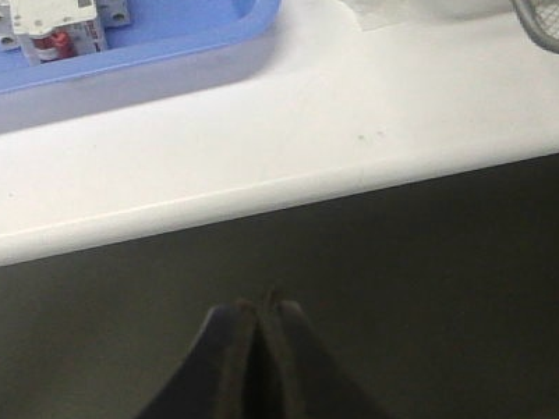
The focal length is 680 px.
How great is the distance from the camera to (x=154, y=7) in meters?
0.411

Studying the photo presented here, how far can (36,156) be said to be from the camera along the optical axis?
14.37 inches

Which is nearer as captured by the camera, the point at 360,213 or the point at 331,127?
the point at 331,127

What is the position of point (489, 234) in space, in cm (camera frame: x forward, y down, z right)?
(117.1, 4.2, 35.4)

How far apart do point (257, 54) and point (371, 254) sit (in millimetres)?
781

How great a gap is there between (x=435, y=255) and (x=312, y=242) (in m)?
0.224

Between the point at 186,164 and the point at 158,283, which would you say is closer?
the point at 186,164

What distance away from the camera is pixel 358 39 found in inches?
15.79

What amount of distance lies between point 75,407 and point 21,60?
819mm

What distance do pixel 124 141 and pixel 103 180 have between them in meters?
0.026

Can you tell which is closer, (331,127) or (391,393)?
(331,127)

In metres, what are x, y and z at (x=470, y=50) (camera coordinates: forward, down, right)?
(0.396, -0.091, 0.109)

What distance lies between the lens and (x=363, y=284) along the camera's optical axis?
114.6 centimetres

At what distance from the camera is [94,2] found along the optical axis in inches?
14.56

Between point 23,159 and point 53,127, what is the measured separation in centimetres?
2.4

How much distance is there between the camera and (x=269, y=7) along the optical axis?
377 mm

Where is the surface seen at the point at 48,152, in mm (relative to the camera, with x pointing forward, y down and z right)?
(366, -31, -125)

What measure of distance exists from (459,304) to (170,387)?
1.086 meters

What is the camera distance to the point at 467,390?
1066 millimetres

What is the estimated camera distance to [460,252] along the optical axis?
1.163 m

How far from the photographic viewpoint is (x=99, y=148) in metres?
0.368
